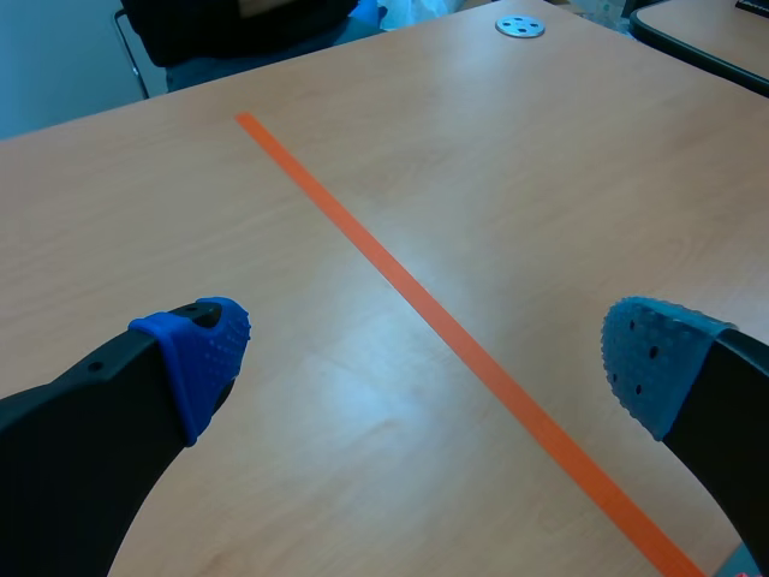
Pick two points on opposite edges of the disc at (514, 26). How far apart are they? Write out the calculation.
True size ≈ 8.0 cm
Edge pixels: (495, 26), (544, 26)
Size in the image = 544 - 495 = 49 px
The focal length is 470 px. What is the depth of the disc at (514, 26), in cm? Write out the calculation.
Distance from the camera = focal length * true size / size in the image = 470 * 8.0 / 49 = 76.7 cm
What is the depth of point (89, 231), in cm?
42.8
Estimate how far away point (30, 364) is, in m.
0.342
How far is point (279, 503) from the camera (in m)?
0.287
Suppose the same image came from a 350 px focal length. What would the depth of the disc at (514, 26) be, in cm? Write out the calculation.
Distance from the camera = focal length * true size / size in the image = 350 * 8.0 / 49 = 57.1 cm
